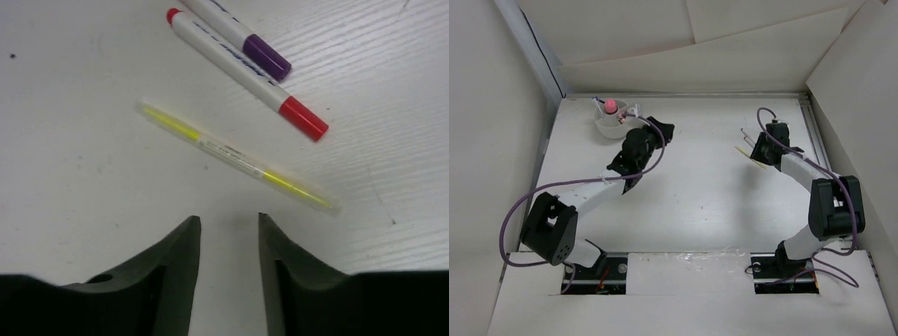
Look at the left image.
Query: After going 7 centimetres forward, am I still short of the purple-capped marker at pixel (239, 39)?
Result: yes
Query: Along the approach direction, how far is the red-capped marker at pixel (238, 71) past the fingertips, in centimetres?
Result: 9.0 centimetres
